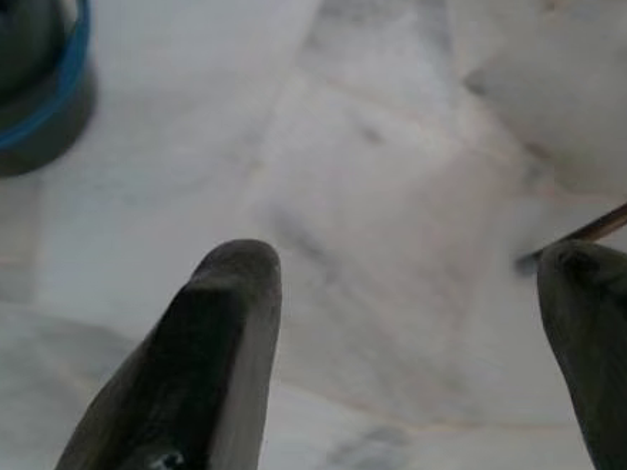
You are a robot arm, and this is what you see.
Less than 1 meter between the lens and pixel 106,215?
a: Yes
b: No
a: Yes
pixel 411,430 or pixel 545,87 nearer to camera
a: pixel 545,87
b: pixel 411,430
b: pixel 411,430
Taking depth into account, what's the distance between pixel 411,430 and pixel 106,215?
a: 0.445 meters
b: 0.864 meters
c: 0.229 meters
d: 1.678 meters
a: 0.445 meters
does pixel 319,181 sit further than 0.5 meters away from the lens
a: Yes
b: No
a: Yes
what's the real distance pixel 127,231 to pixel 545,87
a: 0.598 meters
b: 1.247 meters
a: 0.598 meters
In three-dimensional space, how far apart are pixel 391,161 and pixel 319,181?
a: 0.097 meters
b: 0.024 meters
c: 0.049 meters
a: 0.097 meters
